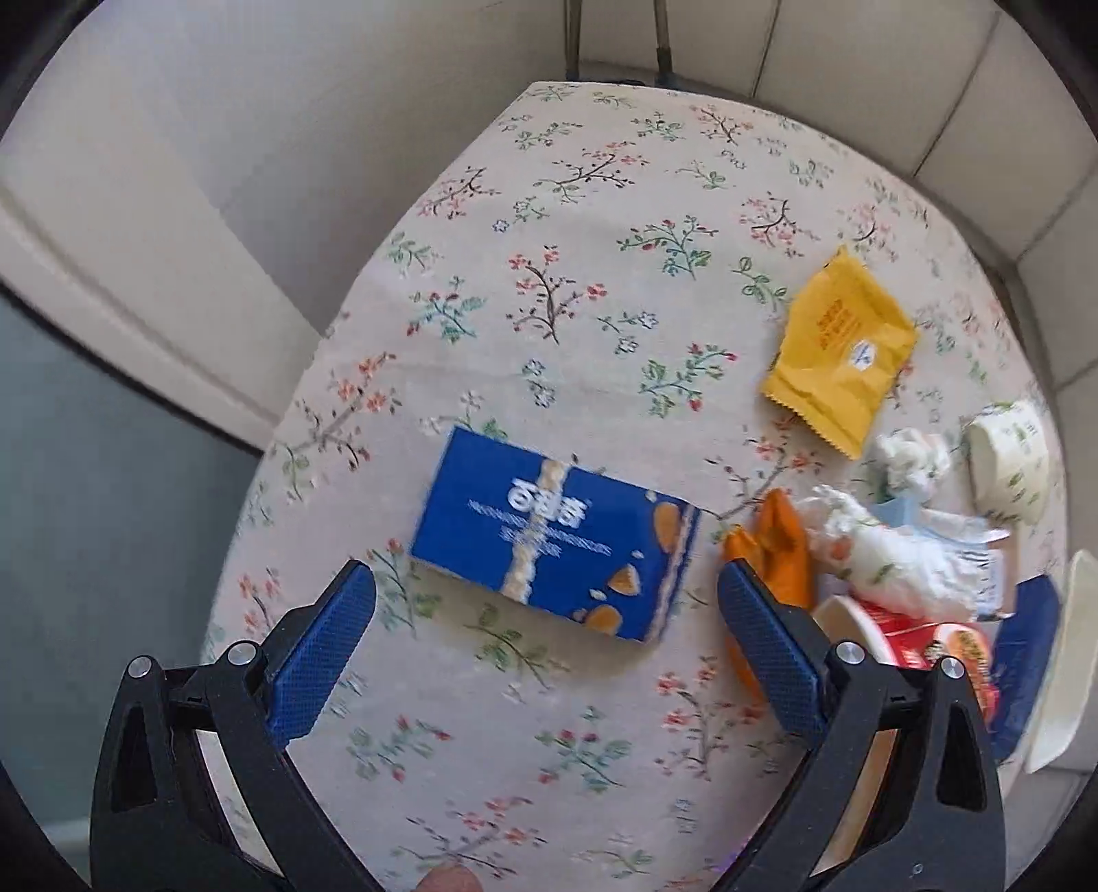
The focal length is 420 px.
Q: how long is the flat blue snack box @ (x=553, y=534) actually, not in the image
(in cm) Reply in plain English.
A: The span of the flat blue snack box @ (x=553, y=534) along its longest direction is 10.1 centimetres.
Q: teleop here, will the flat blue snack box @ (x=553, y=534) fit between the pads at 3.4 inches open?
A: yes
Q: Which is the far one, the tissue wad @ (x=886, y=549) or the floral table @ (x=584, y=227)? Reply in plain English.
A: Of the tissue wad @ (x=886, y=549) and the floral table @ (x=584, y=227), the camera is farther from the floral table.
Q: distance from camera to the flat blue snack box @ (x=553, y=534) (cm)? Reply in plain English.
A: The camera is separated from the flat blue snack box @ (x=553, y=534) by 15.0 centimetres.
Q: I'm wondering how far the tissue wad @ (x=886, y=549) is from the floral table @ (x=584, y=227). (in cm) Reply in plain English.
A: Going straight from the floral table @ (x=584, y=227) to the tissue wad @ (x=886, y=549) covers 21.2 centimetres.
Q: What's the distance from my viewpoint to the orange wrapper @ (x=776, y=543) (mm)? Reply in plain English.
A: The orange wrapper @ (x=776, y=543) has a depth from the camera of 150 millimetres.
